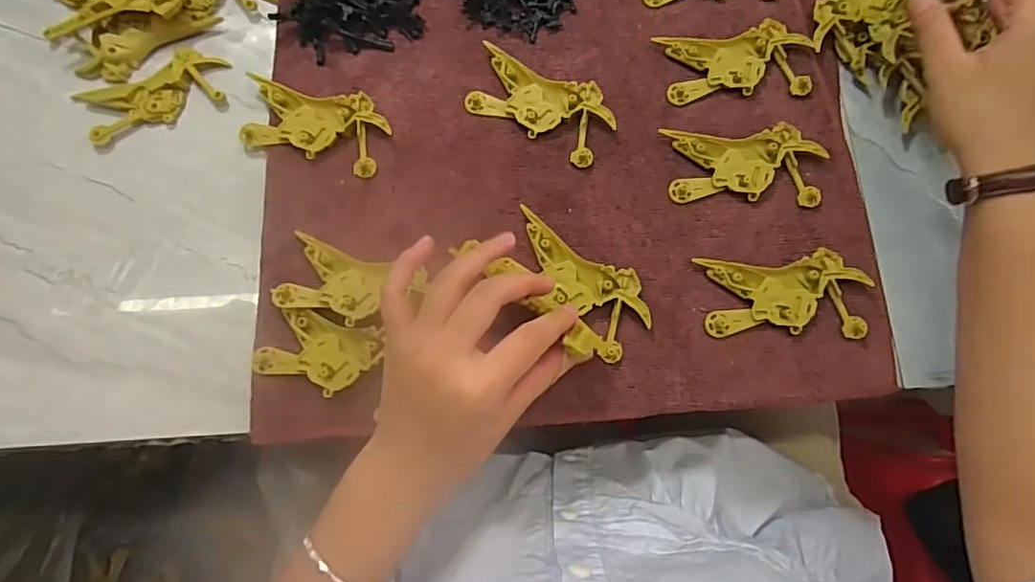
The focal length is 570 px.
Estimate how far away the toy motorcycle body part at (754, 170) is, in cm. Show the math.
Endpoints: (673, 148), (828, 153)
Real size ≈ 10.2 cm
Size in the image = √((828 − 673)² + (153 − 148)²) = 155 px
Depth = focal length × real size ÷ size in the image = 570 × 10.2 ÷ 155 = 37.5 cm
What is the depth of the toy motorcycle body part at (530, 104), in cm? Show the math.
Endpoints: (490, 65), (616, 128)
Real size ≈ 9.6 cm
Size in the image = √((616 − 490)² + (128 − 65)²) = 141 px
Depth = focal length × real size ÷ size in the image = 570 × 9.6 ÷ 141 = 38.8 cm
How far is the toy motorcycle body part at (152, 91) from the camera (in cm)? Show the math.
Endpoints: (96, 107), (225, 60)
Real size ≈ 9.6 cm
Size in the image = √((225 − 96)² + (107 − 60)²) = 137 px
Depth = focal length × real size ÷ size in the image = 570 × 9.6 ÷ 137 = 39.9 cm
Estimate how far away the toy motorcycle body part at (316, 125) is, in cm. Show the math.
Endpoints: (260, 95), (391, 129)
Real size ≈ 9.2 cm
Size in the image = √((391 − 260)² + (129 − 95)²) = 135 px
Depth = focal length × real size ÷ size in the image = 570 × 9.2 ÷ 135 = 38.8 cm
